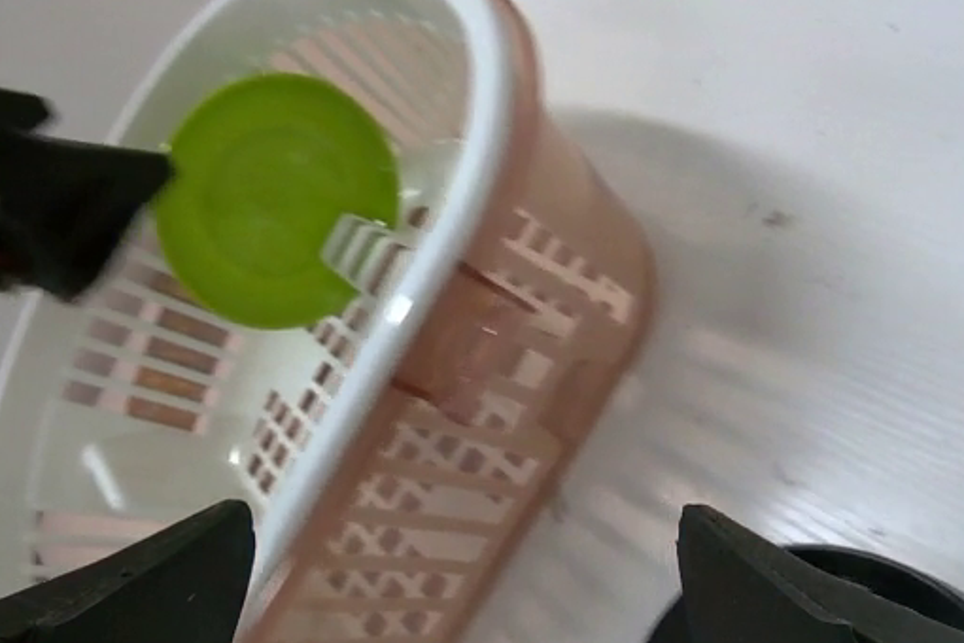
**right or left: gripper position relative to the dish rack located at x=395, y=437 in the photo?**
right

**If the gripper wants to line up with the lime green plate located at x=278, y=156, which way should it move laterally?**
left

**Picture-wise, does getting the dish rack located at x=395, y=437 to the lime green plate located at x=278, y=156 require moving it down or up?**
up

